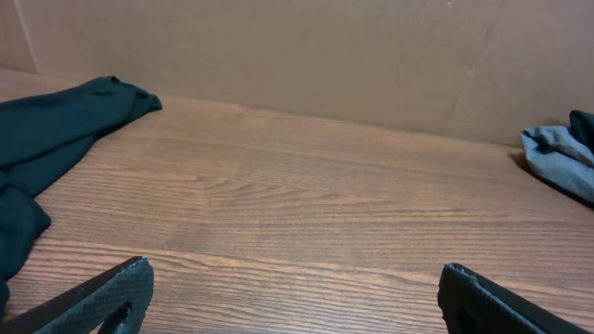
Out of the surface at x=325, y=62 and the surface at x=406, y=261, which one is the farther away? -> The surface at x=325, y=62.
Out of the surface at x=415, y=286 and the surface at x=334, y=127, which one is the farther away? -> The surface at x=334, y=127.
Out of the surface at x=194, y=232 and the surface at x=179, y=50, which one is the farther away? -> The surface at x=179, y=50.
Distance of the surface at x=406, y=295 from the lens (inches)? -> 11.4 inches.
If I drew a straight line from the surface at x=179, y=50 to the surface at x=325, y=62, how long would it be (inches)? -> 10.5 inches.
What is the direct line distance between the surface at x=406, y=295 and the surface at x=406, y=261 (inches)? -> 1.8 inches.
